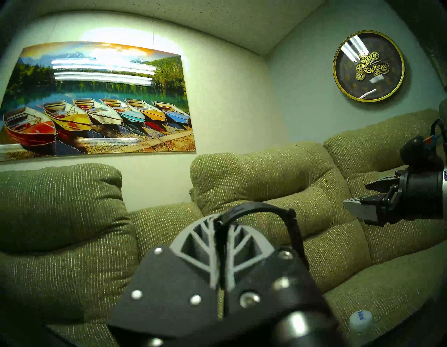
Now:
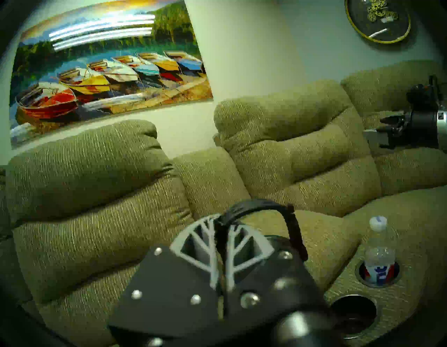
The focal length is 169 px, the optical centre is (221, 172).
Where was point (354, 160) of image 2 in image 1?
[338, 226]
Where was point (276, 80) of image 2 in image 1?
[261, 140]
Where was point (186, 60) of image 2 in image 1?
[174, 113]
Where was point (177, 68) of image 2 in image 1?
[164, 119]
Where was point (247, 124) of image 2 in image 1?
[222, 181]
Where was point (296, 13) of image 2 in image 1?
[285, 77]
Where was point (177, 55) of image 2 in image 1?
[166, 107]
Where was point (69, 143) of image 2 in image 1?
[26, 177]
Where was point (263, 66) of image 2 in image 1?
[248, 126]
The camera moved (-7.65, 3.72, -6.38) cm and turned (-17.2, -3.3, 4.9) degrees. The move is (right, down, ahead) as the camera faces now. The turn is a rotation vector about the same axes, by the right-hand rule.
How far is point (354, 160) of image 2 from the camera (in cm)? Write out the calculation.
Match in image 1: (338, 226)
Lens distortion: too large to triangulate
Depth ≈ 72.1 cm
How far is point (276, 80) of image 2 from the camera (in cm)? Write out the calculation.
Match in image 1: (261, 140)
Lens distortion: small
Corrected for the turn = (261, 140) rotated by (17.2, 3.3, -4.9) degrees = (271, 77)
Disparity in x = 271 − 276 = -5 px, too small to triangulate
Depth ≈ 137.3 cm
